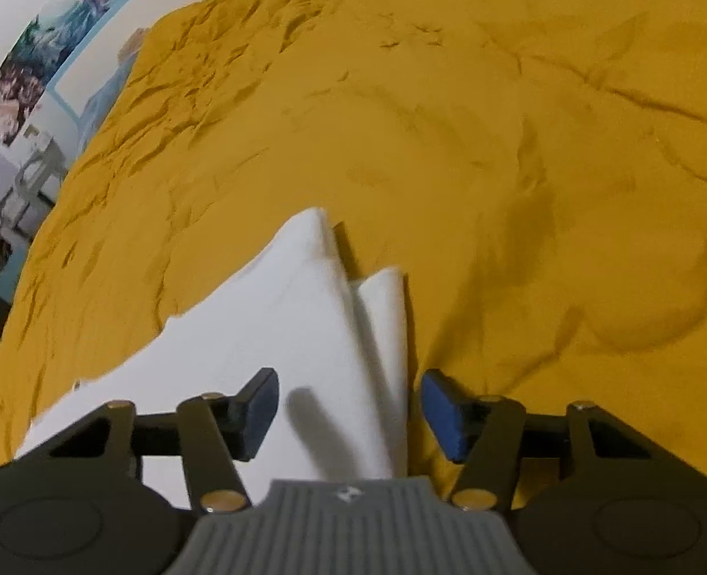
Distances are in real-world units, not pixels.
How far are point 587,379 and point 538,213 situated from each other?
0.074m

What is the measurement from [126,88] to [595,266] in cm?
137.2

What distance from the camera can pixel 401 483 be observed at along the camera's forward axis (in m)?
0.062

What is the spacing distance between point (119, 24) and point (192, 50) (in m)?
0.681

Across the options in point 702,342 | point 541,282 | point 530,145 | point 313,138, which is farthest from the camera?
point 313,138

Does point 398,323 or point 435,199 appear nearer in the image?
point 398,323

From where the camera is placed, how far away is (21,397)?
1.658 ft

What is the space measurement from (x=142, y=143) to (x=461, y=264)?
992mm

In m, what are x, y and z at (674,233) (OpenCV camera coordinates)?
(0.116, -0.018, 0.122)

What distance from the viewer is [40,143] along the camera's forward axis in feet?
5.224

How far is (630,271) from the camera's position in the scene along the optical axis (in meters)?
0.127

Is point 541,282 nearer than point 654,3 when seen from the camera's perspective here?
Yes

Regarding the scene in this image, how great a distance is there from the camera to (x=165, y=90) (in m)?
1.018

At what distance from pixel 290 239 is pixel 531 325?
0.379 feet

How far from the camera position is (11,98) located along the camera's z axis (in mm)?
1395

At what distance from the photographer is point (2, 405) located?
56.5 cm

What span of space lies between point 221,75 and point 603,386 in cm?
98.3

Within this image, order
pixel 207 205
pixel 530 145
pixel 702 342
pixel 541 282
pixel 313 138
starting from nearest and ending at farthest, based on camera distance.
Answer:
pixel 702 342 → pixel 541 282 → pixel 530 145 → pixel 313 138 → pixel 207 205

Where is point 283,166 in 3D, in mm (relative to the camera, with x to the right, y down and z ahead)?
(-58, -99, 338)

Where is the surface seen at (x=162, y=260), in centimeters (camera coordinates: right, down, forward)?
(-19.1, -2.6, 39.8)

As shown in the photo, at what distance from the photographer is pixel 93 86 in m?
1.441

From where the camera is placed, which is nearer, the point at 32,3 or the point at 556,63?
the point at 556,63

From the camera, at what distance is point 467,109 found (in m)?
0.225
